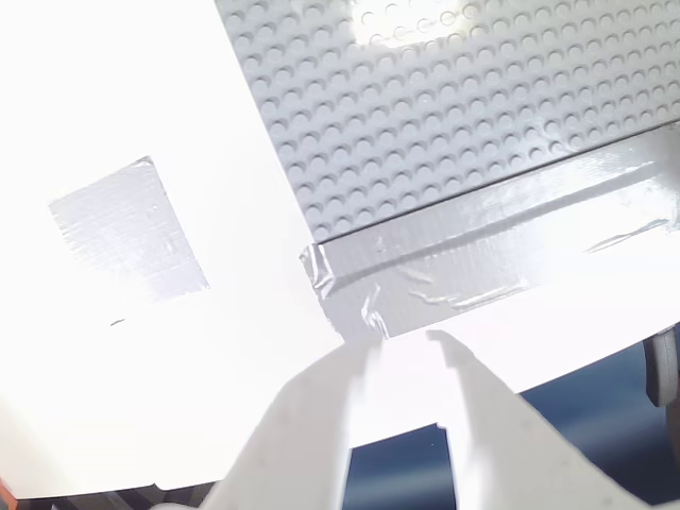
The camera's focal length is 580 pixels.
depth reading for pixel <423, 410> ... 0.247 m.
